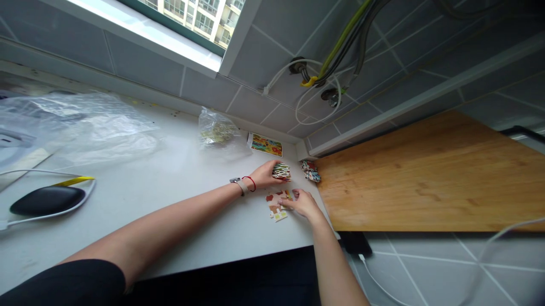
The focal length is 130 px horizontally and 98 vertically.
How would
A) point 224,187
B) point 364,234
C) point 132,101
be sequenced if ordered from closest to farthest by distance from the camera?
point 224,187 < point 132,101 < point 364,234

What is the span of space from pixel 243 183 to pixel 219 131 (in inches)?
9.75

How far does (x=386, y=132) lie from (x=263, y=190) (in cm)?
53.1

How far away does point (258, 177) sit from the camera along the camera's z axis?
387 millimetres

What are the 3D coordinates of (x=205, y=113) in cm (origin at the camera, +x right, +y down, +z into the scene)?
(-17.8, -13.0, 37.1)

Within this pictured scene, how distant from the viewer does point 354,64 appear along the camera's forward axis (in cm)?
36.8

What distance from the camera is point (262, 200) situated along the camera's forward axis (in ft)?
1.34

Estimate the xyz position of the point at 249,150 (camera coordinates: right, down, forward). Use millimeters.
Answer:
(-76, 8, 518)

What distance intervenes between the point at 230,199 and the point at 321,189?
1.363 ft

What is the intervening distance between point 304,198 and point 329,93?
0.46m

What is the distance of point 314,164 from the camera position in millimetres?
638

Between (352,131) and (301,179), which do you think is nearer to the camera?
(352,131)

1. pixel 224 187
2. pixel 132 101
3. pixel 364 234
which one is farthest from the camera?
pixel 364 234

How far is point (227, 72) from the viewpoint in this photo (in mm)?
364

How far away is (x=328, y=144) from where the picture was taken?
576mm

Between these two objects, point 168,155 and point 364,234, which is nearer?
point 168,155

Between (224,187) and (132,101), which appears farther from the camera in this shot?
(132,101)

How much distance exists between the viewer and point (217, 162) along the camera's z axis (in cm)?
41.4

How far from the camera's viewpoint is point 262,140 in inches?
23.50

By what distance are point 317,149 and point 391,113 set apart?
0.957 feet

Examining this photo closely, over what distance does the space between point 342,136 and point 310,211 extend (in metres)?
0.38

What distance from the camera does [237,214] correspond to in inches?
13.52

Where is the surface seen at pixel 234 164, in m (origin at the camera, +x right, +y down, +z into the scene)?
(-0.115, 0.072, 0.446)
